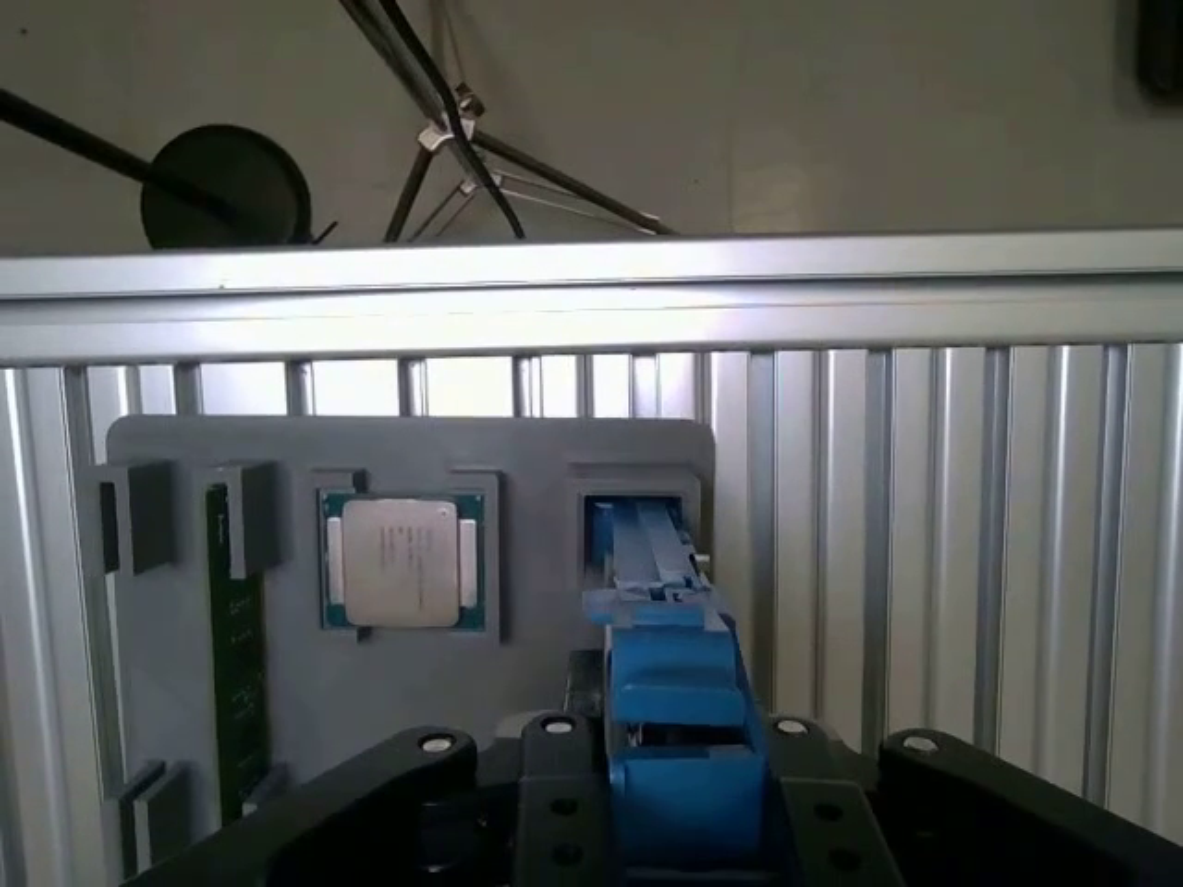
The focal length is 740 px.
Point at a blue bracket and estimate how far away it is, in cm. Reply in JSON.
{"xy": [688, 762], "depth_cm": 9.8}
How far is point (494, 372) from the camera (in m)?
0.25
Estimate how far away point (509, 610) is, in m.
0.25
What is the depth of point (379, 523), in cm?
23.7
